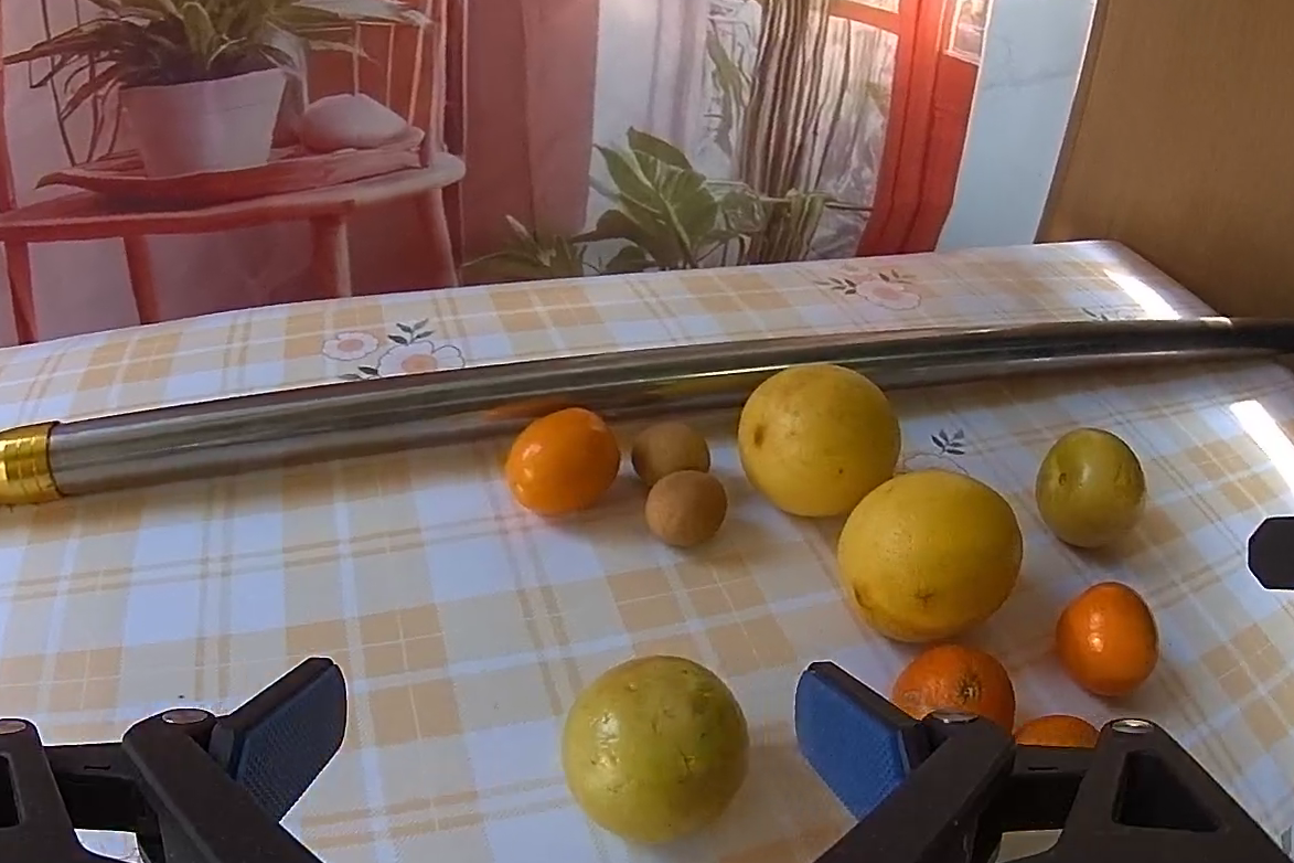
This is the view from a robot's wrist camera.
What gripper opening do I need for the yellow-green round fruit at (659,733) in metres? 0.046
Is the small brownish-yellow fruit at (683,509) nearer to the camera than the yellow-green round fruit at (659,733), or the other way round? yellow-green round fruit
is the small brownish-yellow fruit at (683,509) over 0.01 m wide
Reply YES or NO. YES
